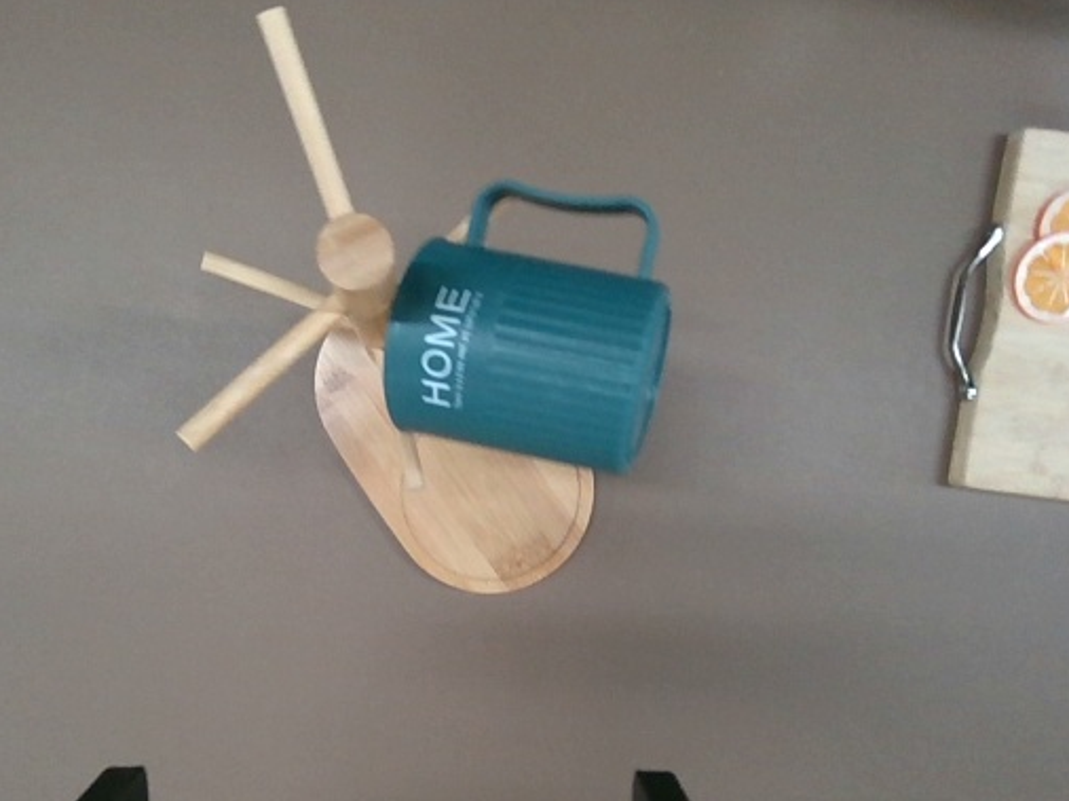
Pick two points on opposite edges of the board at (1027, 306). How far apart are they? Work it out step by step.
Physical span ≈ 24.1 cm
Edges: (1027, 129), (1027, 495)
Apparent span = 495 - 129 = 366 px
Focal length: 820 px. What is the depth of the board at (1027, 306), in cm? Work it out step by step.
Depth = focal length × physical span / apparent span = 820 × 24.1 / 366 = 54.0 cm
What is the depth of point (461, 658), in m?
0.567
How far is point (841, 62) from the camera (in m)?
0.540
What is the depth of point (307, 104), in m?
0.271
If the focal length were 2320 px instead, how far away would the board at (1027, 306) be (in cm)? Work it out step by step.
Depth = focal length × physical span / apparent span = 2320 × 24.1 / 366 = 152.8 cm
